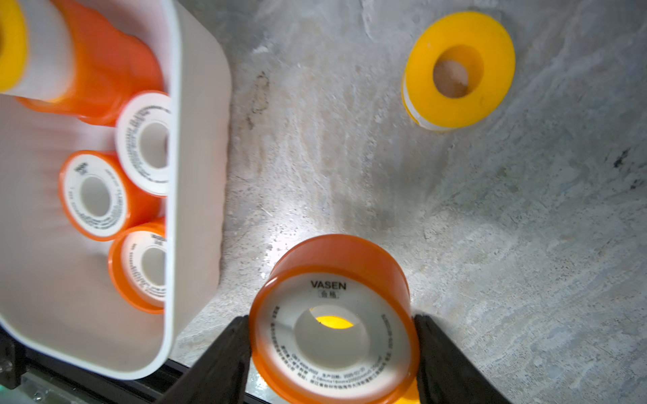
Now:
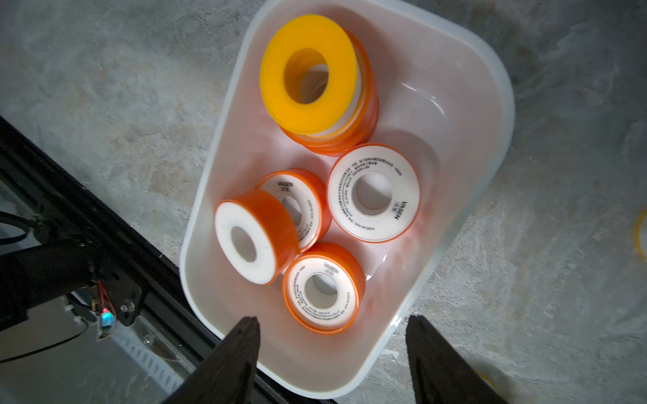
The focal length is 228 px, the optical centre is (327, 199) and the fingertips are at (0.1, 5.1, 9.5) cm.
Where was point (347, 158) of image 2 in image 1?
[122, 117]
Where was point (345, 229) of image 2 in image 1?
[147, 191]
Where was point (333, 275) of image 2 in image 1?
[162, 244]
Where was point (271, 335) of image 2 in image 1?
[109, 334]
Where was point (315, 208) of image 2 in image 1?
[118, 181]
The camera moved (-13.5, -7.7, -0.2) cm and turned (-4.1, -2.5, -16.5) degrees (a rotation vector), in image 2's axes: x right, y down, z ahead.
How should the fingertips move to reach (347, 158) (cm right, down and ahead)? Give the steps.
Same point in image 1: (122, 117)
Lens distortion: small
Corrected for the turn = (122, 117) rotated by (4.1, 2.5, 16.5) degrees = (166, 47)
Disparity in x = 166 - 347 = -181 px
Pixels from centre = 166 - 327 = -161 px
Depth = (focal length * move right - pixels from centre * move ahead) / disparity = (228 * (-13.5) - (-161) * (-0.2)) / (-181) = (-3078 - 32.2) / (-181) = -3110.2 / (-181) = 17.2 cm
Right of the camera ~ 1.5 cm
Down from the camera ~ -2.9 cm
From the fingertips = (right, down, depth) - fingertips = (1.5, -2.9, 17.2) - (0.1, 5.1, 9.5) = (1.4, -8.0, 7.7) cm
Is that point where the fingertips would close? no
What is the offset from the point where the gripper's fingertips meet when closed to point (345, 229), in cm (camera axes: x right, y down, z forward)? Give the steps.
Same point in image 1: (147, 191)
Lens distortion: small
Corrected for the turn = (147, 191) rotated by (4.1, 2.5, 16.5) degrees = (172, 127)
Disparity in x = 172 - 345 = -173 px
Pixels from centre = 172 - 327 = -155 px
Depth = (focal length * move right - pixels from centre * move ahead) / disparity = (228 * (-13.5) - (-155) * (-0.2)) / (-173) = (-3078 - 31) / (-173) = -3109 / (-173) = 18.0 cm
Right of the camera ~ 1.4 cm
Down from the camera ~ 2.2 cm
From the fingertips = (right, down, depth) - fingertips = (1.4, 2.2, 18.0) - (0.1, 5.1, 9.5) = (1.3, -2.9, 8.5) cm
Is that point where the fingertips would close? no
